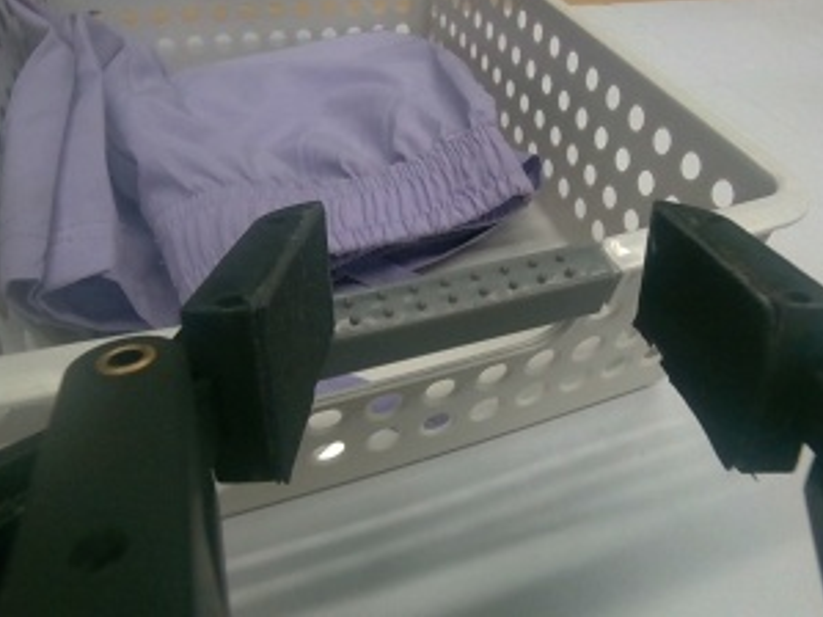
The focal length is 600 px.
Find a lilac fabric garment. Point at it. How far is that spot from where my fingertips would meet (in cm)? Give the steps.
Where the fingertips would meet: pixel (483, 261), depth ≈ 10.8 cm
Lilac fabric garment: pixel (345, 122), depth ≈ 26.3 cm
Ahead = object depth - fingertip depth = 26.3 - 10.8 = 15.5 cm
Right of the fingertips ≈ -5.4 cm
Down from the fingertips ≈ -6.8 cm
Distance = √(ahead² + right² + down²) = √(15.5² + (-5.4)² + (-6.8)²) = 17.8 cm
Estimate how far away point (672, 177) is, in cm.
18.8
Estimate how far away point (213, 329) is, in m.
0.074
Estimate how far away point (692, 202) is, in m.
0.181
